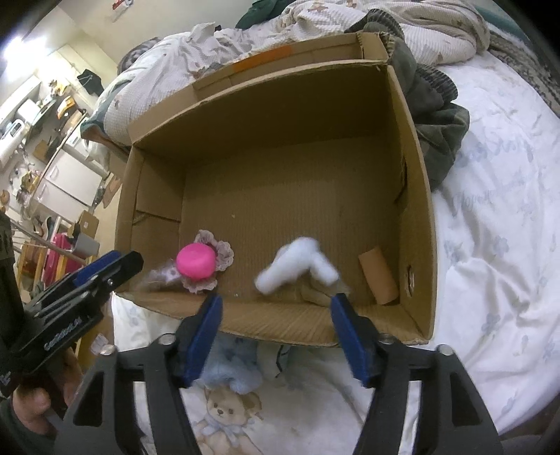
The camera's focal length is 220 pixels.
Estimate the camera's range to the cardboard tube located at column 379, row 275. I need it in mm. 178 millimeters
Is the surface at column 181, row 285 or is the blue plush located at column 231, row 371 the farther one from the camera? the surface at column 181, row 285
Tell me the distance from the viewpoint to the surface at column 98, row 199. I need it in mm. 1859 millimeters
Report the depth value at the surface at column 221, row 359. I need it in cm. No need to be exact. 16 centimeters
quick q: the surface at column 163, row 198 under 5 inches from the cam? no
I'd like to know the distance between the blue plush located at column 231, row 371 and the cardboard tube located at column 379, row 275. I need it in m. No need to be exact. 0.15 meters
